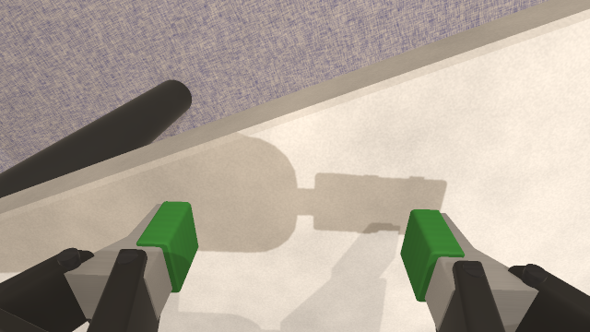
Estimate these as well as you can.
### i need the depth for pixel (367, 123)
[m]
0.10

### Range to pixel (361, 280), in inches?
5

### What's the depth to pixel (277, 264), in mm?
130

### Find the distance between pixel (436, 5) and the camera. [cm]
71

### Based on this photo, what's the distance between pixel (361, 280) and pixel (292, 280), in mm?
29

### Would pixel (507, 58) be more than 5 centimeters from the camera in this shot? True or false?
true

